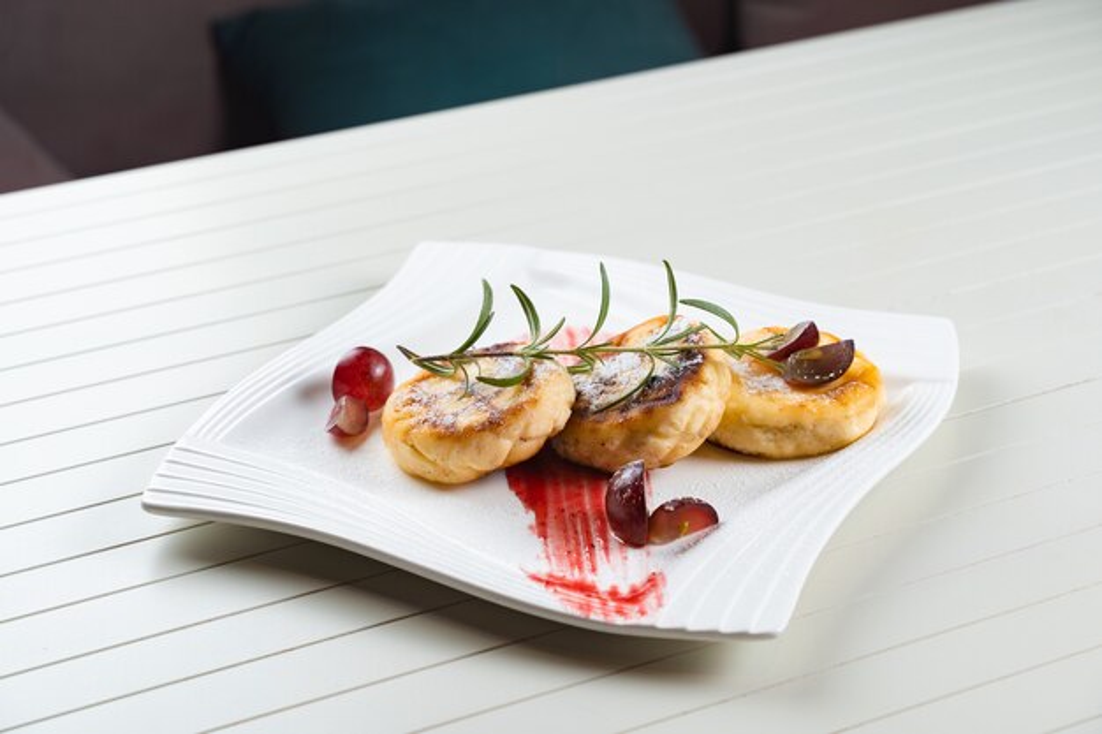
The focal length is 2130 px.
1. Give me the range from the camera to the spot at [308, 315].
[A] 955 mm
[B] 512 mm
A
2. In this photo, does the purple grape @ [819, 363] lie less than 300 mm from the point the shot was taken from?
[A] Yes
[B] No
B
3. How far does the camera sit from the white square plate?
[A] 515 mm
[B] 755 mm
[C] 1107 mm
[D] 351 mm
B
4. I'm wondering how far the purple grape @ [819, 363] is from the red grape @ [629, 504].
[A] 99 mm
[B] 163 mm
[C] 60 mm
A
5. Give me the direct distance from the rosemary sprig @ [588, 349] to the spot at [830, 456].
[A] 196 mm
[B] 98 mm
B
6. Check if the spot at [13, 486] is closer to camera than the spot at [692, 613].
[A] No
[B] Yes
A
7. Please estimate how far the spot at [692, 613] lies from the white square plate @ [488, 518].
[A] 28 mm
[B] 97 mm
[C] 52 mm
B
